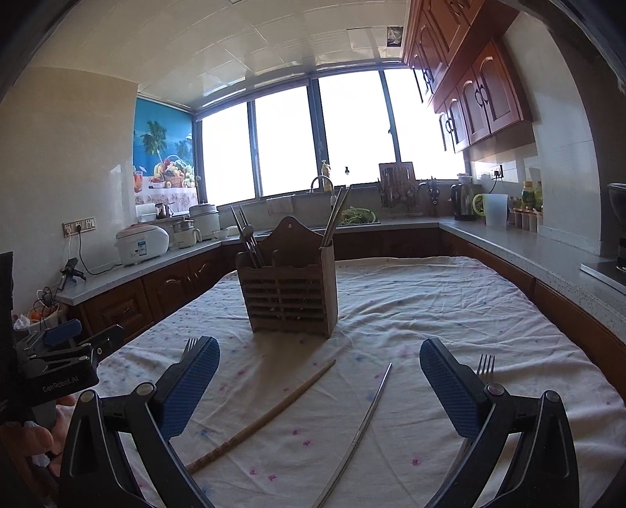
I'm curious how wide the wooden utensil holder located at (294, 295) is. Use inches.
6.2 in
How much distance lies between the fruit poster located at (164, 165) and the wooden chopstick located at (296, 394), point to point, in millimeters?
2338 mm
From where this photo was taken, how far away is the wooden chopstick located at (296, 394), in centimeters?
24.7 cm
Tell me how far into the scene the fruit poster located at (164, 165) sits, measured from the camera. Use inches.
69.1 in
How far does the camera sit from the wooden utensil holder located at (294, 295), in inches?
14.2 in
